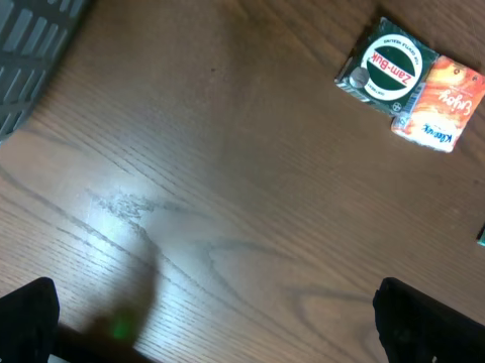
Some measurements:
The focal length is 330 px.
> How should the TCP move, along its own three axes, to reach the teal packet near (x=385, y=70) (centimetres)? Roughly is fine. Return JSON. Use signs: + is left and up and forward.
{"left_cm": -15, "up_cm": 3, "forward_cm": 23}
